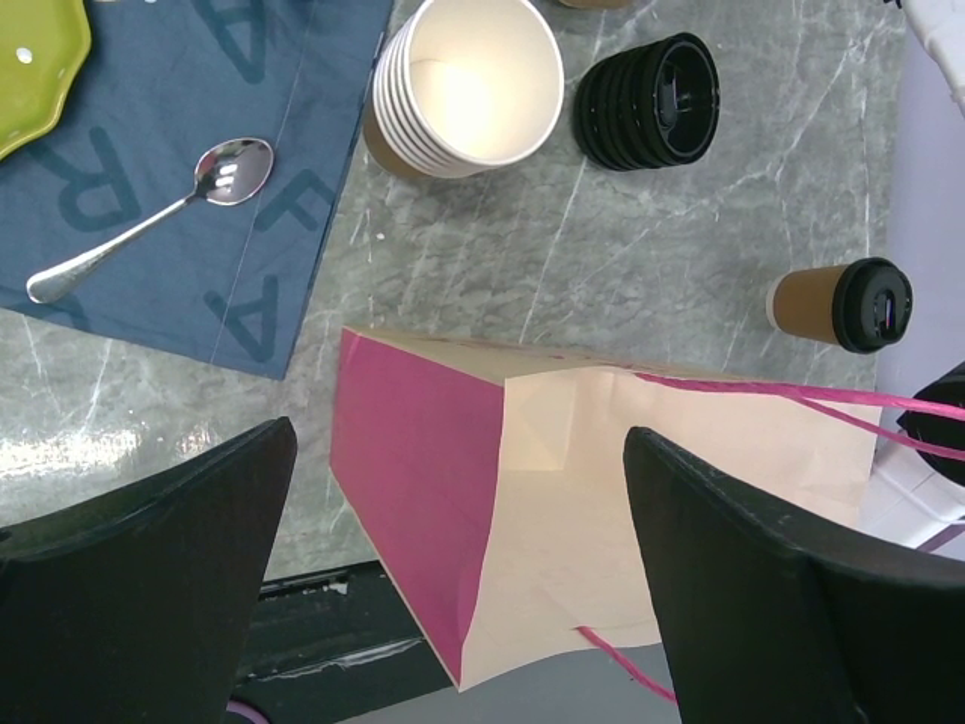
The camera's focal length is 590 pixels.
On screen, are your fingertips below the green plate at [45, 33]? Yes.
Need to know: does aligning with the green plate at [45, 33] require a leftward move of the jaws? Yes.
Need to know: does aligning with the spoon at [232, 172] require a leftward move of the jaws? Yes.
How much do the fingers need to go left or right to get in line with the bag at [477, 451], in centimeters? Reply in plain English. 0.4 cm right, approximately.
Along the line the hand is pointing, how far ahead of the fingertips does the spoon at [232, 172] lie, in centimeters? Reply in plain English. 25.6 cm from the fingertips.
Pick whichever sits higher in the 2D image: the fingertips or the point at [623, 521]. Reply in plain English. The fingertips are higher in the 2D image.
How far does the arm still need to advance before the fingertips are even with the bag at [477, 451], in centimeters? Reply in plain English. The bag at [477, 451]: 2.8 cm.
